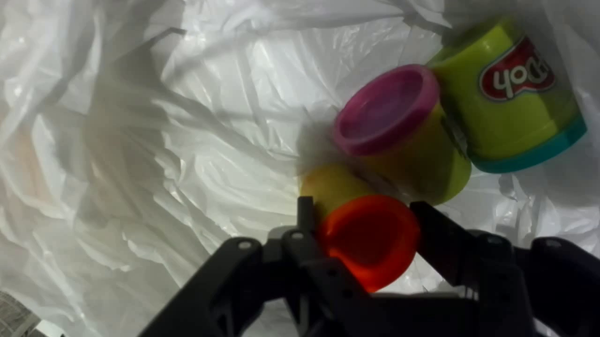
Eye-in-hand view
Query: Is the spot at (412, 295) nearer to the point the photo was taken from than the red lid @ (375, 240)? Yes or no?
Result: Yes.
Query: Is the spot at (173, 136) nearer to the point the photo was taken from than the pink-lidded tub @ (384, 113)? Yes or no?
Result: No.
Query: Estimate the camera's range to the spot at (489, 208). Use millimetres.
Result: 204
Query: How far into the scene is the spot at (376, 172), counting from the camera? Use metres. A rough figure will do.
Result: 0.16
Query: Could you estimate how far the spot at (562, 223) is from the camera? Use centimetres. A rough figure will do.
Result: 17
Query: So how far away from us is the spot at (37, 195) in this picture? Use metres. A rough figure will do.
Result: 0.14
